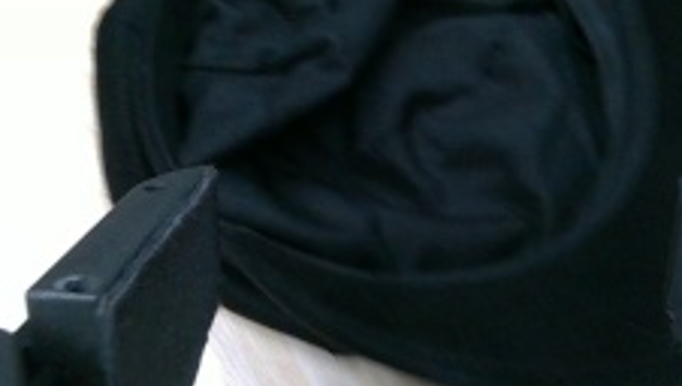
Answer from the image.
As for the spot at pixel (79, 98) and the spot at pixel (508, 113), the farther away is the spot at pixel (79, 98).
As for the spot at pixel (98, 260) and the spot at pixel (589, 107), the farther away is the spot at pixel (589, 107).
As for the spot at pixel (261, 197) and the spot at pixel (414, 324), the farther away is the spot at pixel (261, 197).
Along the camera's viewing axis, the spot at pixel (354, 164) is 23.3 centimeters out.
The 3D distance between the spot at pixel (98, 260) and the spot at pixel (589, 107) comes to 18.6 centimeters.
